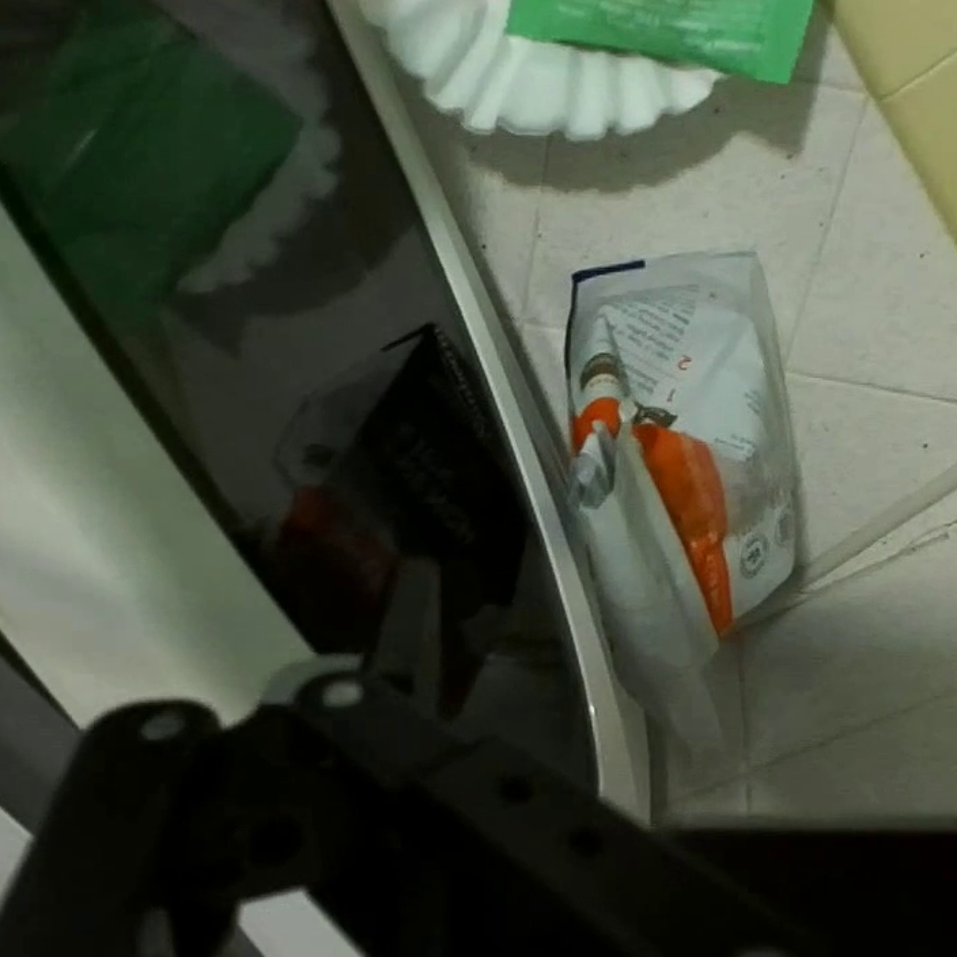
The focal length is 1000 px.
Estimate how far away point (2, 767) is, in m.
0.210
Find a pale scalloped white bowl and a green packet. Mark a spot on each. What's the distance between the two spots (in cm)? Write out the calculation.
Pale scalloped white bowl: pixel (522, 86), depth ≈ 33.6 cm
Green packet: pixel (708, 42), depth ≈ 31.3 cm
Offset in the image plane ≈ 5.8 cm
Depth offset = 33.6 − 31.3 = 2.3 cm
Distance = √(offset in the image plane² + depth offset²) = √(5.8² + 2.3²) = 6.2 cm
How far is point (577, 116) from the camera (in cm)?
32.9
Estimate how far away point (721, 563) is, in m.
0.320
